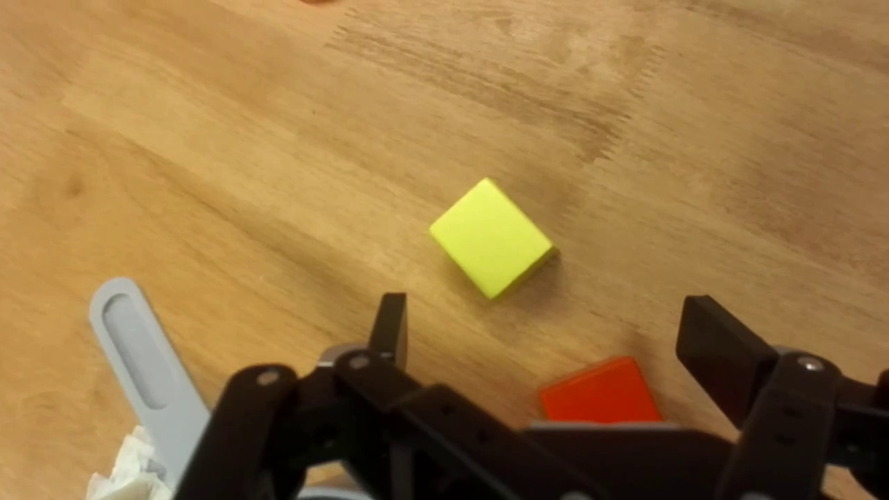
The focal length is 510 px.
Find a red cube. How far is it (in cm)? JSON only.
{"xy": [601, 392], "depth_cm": 17.0}
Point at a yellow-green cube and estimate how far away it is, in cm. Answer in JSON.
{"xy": [492, 238], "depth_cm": 17.3}
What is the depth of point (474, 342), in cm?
19.6
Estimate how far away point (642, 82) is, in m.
0.20
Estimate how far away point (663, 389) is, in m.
0.18
